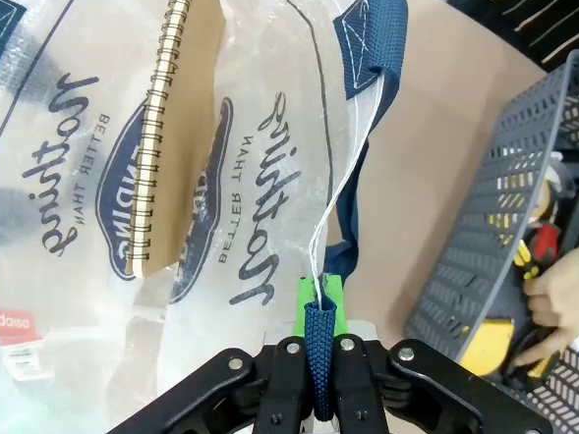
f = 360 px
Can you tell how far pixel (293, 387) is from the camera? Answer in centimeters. 8.6 cm.
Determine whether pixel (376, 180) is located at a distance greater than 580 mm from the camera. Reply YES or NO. NO.
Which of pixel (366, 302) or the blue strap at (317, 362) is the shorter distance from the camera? The blue strap at (317, 362).
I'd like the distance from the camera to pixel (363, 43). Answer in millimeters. 137 mm.
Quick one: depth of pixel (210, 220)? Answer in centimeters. 22.6 cm.
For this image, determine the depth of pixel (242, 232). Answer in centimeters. 20.8 cm.
